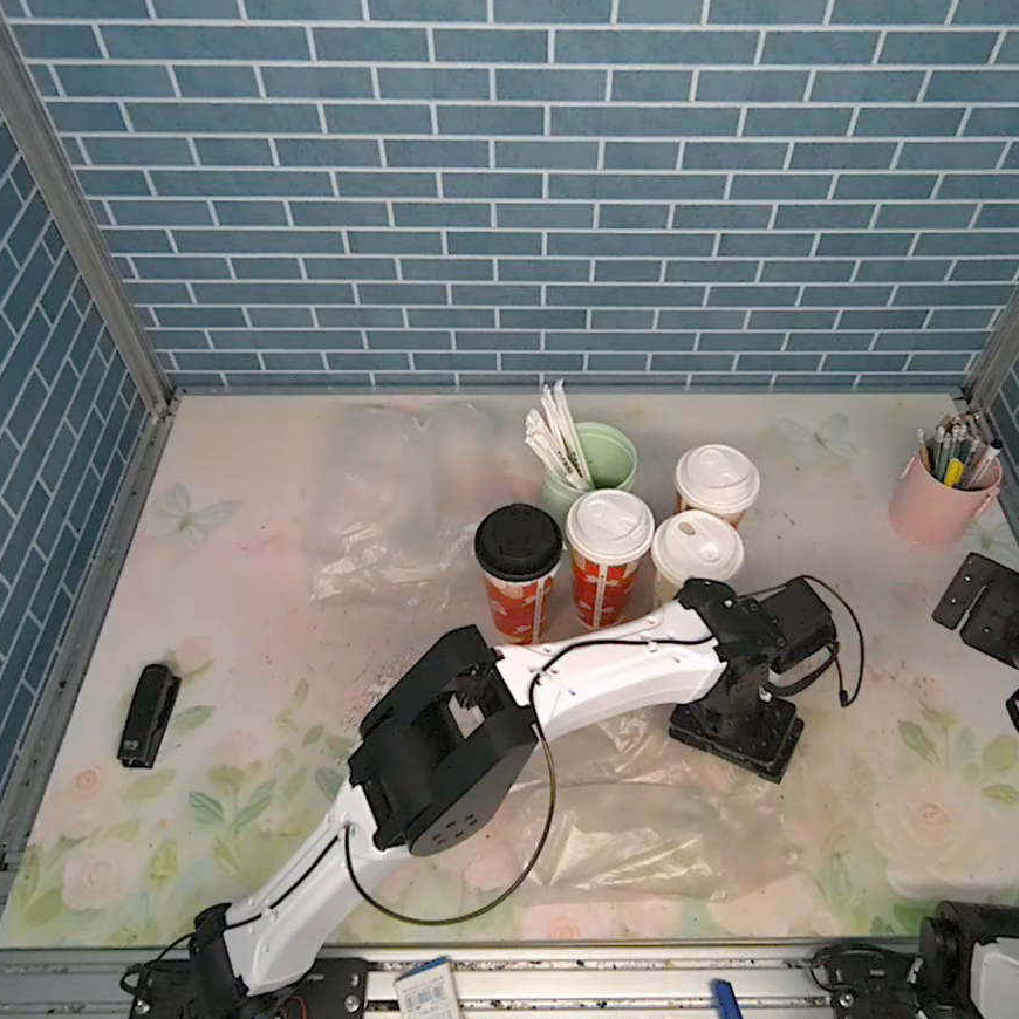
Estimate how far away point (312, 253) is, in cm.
109.4
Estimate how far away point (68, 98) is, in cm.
93.5
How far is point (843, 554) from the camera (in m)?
1.061
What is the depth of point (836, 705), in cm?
94.1
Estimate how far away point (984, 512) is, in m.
1.011
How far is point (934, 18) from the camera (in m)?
0.873
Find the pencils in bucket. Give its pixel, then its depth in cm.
(964, 452), 96.5 cm
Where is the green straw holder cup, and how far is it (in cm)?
(609, 451), 100.5 cm
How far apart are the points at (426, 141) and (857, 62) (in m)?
0.472
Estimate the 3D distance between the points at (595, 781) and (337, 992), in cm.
29.3
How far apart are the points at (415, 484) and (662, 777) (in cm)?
46.5
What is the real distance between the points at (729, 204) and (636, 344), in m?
0.246
